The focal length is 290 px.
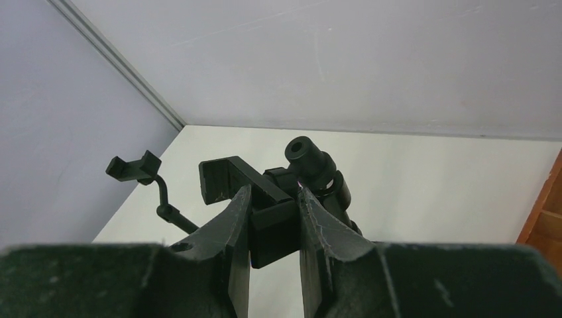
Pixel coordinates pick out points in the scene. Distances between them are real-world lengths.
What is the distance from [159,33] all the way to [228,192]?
0.548m

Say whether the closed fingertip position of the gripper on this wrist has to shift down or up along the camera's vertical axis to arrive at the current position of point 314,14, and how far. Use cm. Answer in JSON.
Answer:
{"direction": "up", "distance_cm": 21.7}

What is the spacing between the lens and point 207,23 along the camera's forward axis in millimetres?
504

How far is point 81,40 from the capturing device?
2.286 feet

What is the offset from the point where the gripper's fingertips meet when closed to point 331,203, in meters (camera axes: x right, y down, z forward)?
(0.037, 0.013, 0.048)

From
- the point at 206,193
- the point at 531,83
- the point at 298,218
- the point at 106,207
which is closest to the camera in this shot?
the point at 298,218

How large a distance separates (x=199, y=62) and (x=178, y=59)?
61mm

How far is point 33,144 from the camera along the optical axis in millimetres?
649

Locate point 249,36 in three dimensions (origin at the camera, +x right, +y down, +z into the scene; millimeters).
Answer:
(-51, -209, 484)

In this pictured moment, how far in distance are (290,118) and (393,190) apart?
0.279m

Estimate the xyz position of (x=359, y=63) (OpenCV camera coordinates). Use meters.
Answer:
(0.119, -0.142, 0.423)

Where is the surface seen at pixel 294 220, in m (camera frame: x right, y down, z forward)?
(0.006, 0.026, 0.123)

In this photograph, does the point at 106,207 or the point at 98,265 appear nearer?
the point at 98,265

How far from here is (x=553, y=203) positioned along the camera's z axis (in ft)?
0.955

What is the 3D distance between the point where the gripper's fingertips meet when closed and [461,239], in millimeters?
301

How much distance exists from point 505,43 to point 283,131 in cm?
40.7

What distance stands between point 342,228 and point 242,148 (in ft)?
1.931

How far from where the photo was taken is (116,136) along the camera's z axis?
0.784 metres

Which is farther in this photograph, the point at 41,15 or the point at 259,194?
the point at 41,15

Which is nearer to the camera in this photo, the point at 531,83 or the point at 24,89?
the point at 531,83

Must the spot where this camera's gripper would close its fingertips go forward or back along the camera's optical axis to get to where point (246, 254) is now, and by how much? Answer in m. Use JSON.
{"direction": "back", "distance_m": 0.047}

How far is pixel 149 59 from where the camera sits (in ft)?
2.288

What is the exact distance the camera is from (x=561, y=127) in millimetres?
360

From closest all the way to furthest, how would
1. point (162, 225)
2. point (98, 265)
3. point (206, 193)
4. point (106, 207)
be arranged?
1. point (98, 265)
2. point (206, 193)
3. point (162, 225)
4. point (106, 207)

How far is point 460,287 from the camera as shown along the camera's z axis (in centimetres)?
3.1

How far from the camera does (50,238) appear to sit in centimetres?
69.0

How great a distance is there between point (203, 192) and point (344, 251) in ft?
0.402
